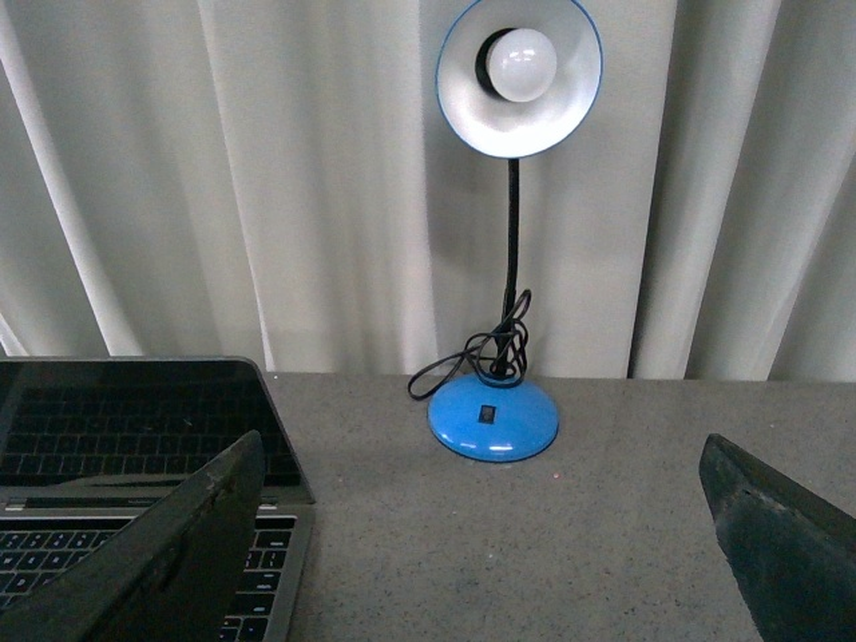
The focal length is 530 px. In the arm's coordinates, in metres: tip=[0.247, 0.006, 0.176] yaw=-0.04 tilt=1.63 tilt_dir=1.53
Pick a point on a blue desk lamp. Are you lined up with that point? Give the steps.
Blue desk lamp: pixel (495, 416)
Where the gripper would land if lowered straight down: below the picture
Error right in the picture ≈ 0.052 m
Error up in the picture ≈ 0.355 m
Picture right, in the arm's axes = (cos(yaw), sin(yaw)) = (cos(-0.04), sin(-0.04)) = (0.999, -0.040)
Picture up, in the arm's axes = (-sin(yaw), cos(yaw)) = (0.040, 0.999)
Move = error right × picture right + error up × picture up = 0.052 × (0.999, -0.040) + 0.355 × (0.040, 0.999) = (0.066, 0.353) m
Goal = tip + move = (0.247, 0.006) + (0.066, 0.353) = (0.313, 0.359) m
Distance to move = √(0.066² + 0.353²) = 0.359 m
Lined up (within 0.02 m)? 0.359 ≥ 0.02, so no
